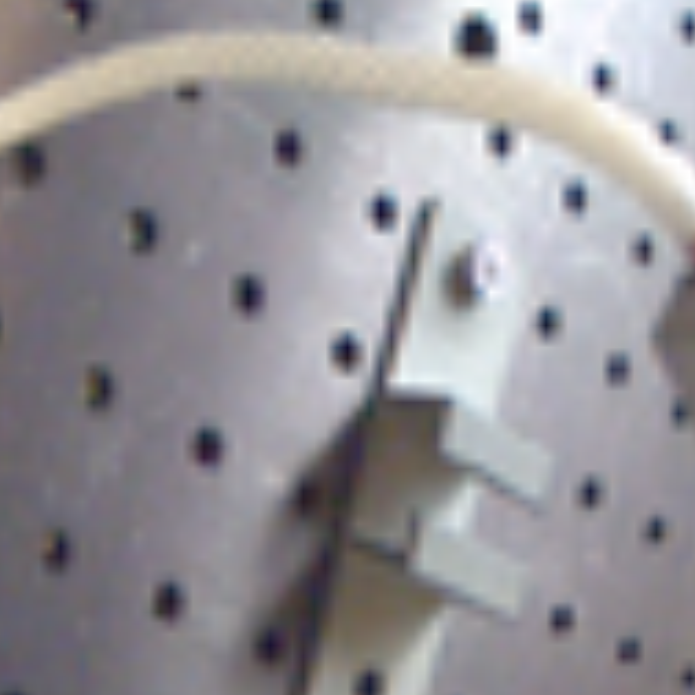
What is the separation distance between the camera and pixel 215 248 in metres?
0.233

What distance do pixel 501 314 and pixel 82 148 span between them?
0.328 ft

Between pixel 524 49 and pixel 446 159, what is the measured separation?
3.1 cm

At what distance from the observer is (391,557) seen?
235mm

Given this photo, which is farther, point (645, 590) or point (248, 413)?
point (645, 590)

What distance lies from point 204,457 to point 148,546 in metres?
0.021

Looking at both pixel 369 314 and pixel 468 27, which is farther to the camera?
pixel 468 27

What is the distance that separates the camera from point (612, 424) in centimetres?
28.7

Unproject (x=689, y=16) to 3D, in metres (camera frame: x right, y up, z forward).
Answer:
(0.093, 0.068, 0.303)

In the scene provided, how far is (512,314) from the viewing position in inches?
10.45

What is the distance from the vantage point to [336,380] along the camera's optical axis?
247 millimetres

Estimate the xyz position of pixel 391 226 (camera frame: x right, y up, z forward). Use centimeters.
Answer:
(1.0, 2.0, 25.6)

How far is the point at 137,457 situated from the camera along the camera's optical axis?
225 mm

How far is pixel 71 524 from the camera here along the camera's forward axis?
218 mm

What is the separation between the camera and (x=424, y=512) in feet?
0.802

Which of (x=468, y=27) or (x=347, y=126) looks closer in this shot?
(x=347, y=126)

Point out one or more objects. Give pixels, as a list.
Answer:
- cable (248, 60)
